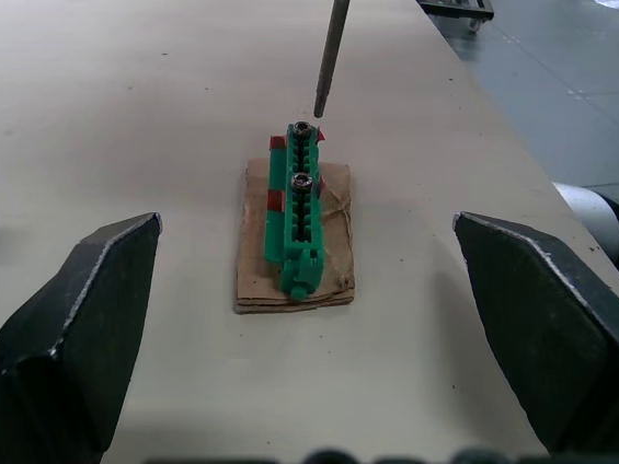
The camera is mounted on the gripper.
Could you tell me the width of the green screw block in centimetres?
1.3cm
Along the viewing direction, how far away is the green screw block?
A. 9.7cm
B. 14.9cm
A
